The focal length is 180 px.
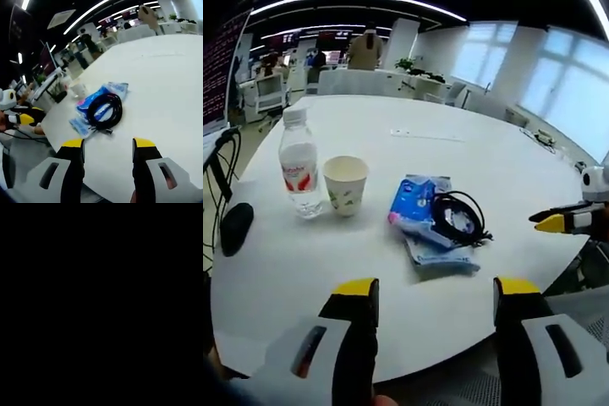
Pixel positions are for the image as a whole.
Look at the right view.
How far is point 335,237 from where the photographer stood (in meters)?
0.257

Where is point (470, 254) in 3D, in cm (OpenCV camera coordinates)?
(10.2, 8.4, 26.7)

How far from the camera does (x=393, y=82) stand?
268.7cm

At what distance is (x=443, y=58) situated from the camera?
11.886 feet

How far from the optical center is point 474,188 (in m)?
0.418

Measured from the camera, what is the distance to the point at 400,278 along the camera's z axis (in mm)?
230

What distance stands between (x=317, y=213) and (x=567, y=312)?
0.431 meters

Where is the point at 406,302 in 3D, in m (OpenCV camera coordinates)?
(-0.004, 0.128, 0.205)

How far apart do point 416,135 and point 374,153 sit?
20.4 cm

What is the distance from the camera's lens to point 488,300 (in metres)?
0.216

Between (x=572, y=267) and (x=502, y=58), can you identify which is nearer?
(x=572, y=267)

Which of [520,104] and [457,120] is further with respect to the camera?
[520,104]

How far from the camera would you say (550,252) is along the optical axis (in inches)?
11.76

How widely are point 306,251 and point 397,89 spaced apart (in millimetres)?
3378

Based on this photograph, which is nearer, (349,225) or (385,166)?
(349,225)

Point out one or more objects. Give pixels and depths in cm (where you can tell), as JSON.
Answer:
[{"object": "blue tissue packs", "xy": [419, 203], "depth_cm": 31.4}, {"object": "bench", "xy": [516, 169], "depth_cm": 56.8}, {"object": "black cable coil", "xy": [455, 218]}]

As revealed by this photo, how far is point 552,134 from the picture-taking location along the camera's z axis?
69.34 inches

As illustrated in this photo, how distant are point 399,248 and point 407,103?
90.4 cm
